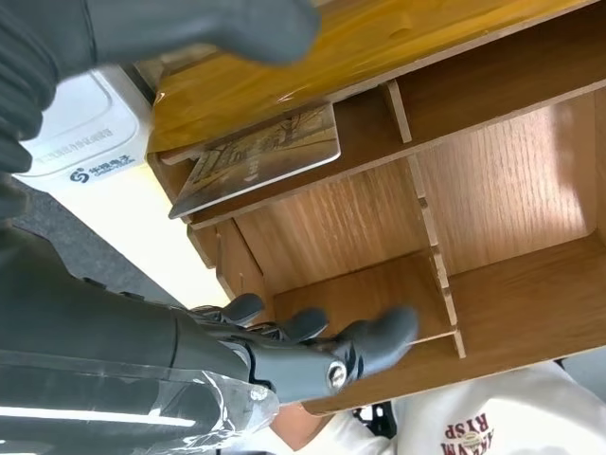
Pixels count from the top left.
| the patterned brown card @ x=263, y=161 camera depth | 12.7 cm |
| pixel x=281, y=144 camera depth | 13.5 cm |
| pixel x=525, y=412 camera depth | 64.9 cm |
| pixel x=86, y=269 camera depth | 154.8 cm |
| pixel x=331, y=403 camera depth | 23.2 cm |
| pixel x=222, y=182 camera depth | 12.7 cm |
